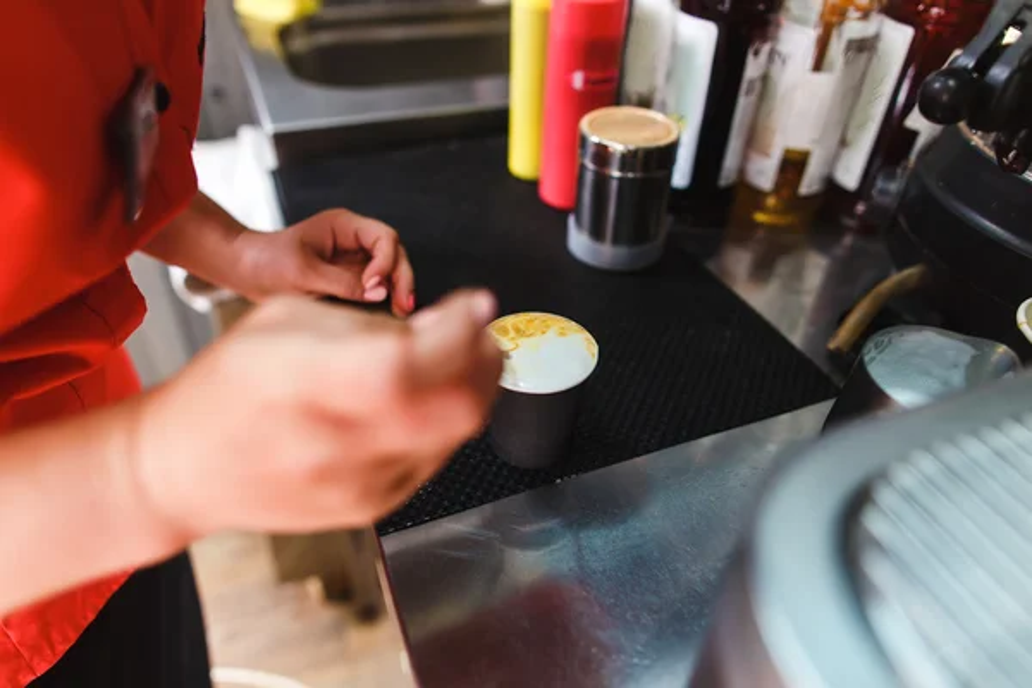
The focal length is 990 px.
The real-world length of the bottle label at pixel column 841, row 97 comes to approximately 5.8 inches.
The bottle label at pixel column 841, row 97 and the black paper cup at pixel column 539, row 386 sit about 16.3 inches from each other.
